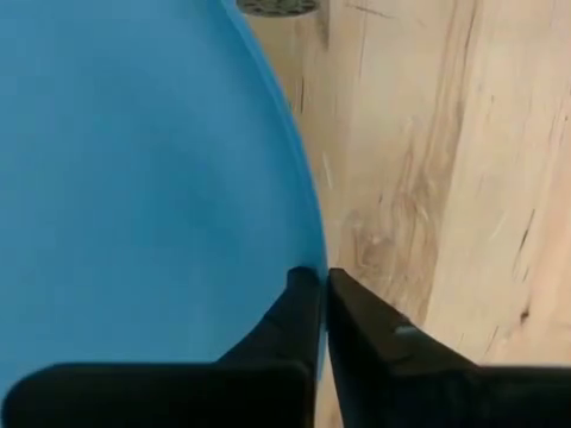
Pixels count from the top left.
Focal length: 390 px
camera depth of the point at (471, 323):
18.3 centimeters
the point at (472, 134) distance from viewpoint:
15.5 centimeters
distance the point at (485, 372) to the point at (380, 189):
13.1 centimeters
